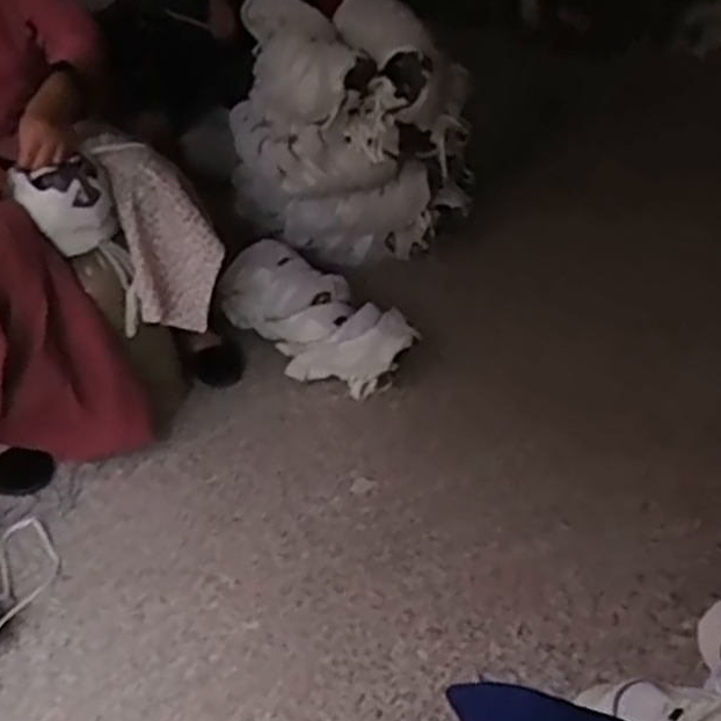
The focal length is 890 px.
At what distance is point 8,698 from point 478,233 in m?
1.250

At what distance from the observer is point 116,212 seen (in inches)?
53.76

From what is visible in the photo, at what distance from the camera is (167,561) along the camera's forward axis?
4.067 ft

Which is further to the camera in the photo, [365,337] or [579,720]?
[365,337]

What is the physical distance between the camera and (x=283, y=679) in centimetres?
105.7

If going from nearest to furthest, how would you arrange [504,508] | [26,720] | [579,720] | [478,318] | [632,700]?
1. [579,720]
2. [632,700]
3. [26,720]
4. [504,508]
5. [478,318]

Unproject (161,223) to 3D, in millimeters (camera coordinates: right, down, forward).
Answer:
(-308, -213, 1380)

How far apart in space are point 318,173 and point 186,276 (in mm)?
443

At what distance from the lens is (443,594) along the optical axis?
3.696 feet

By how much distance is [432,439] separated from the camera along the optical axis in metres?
1.448

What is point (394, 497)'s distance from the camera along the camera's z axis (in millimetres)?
1325

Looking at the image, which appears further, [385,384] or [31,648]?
[385,384]

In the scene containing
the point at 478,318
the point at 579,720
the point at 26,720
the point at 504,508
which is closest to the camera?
the point at 579,720

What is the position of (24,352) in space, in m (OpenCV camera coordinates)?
(-0.486, -0.011, 1.301)

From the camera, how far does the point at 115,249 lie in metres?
1.359

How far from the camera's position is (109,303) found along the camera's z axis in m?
1.359

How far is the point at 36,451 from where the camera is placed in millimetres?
1411

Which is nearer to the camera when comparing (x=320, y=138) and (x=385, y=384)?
(x=385, y=384)

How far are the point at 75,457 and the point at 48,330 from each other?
0.756ft

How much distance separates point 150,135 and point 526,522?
6.023 ft

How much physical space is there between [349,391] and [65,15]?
0.805m

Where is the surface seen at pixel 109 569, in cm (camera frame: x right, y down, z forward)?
(-34.7, 28.9, 124.4)

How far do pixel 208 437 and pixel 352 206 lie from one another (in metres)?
0.570
